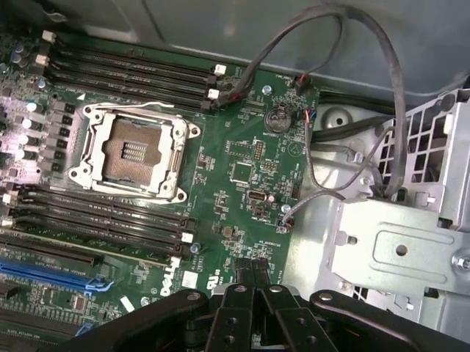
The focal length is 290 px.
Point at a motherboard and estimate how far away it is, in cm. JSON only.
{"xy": [139, 187], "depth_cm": 24.3}
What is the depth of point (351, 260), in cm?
15.9
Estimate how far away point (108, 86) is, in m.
0.24
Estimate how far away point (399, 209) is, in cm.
15.9
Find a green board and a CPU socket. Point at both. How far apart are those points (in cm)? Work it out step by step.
Green board: at (237, 158), depth ≈ 24.4 cm
CPU socket: at (134, 144), depth ≈ 24.3 cm
Offset in the image plane ≈ 8.7 cm
Depth offset = 24.4 - 24.3 = 0.1 cm
Straight-line distance = √(offset in the image plane² + depth offset²) = √(8.7² + 0.1²) = 8.7 cm
